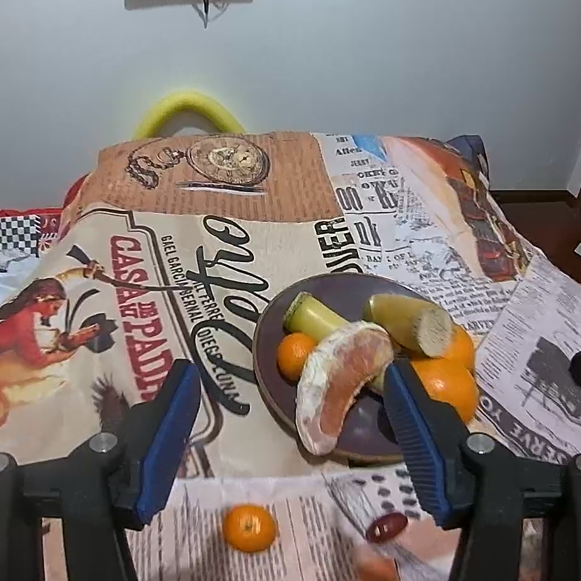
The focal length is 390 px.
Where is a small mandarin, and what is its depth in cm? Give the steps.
Position in the image: (297, 355)
Endpoints: (282, 375), (302, 333)
Size in pixels = √((302 − 282)² + (375 − 333)²) = 47 px
Actual size ≈ 3.6 cm
Distance from the camera = focal length × actual size ÷ size in pixels = 390 × 3.6 ÷ 47 = 29.9 cm
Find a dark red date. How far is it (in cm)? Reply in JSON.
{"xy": [386, 528], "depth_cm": 20.4}
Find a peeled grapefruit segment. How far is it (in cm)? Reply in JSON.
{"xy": [344, 379], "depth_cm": 26.3}
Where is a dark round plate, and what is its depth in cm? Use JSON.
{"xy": [271, 316], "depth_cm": 33.4}
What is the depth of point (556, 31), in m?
1.244
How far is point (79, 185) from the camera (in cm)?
65.7
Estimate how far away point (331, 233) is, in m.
0.487
